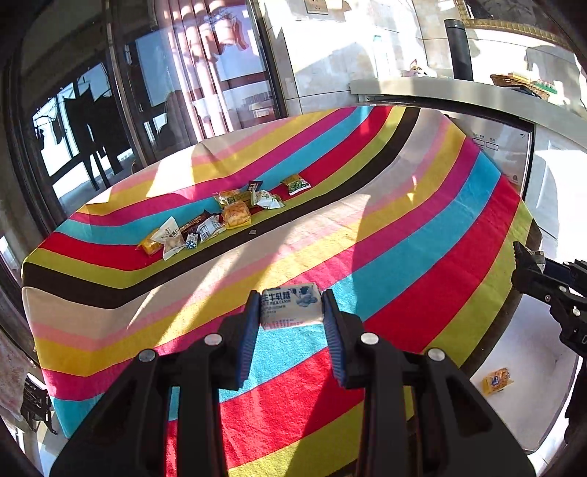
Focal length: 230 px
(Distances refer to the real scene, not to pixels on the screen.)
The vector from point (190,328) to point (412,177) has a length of 48.5 cm.
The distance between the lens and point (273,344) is 21.8 cm.
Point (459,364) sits 14.5 cm from the camera.
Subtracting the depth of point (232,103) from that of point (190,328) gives -54.1 cm.
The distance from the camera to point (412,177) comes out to 41.8 cm.
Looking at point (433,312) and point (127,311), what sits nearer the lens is point (433,312).
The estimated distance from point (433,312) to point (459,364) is 6.8 cm.
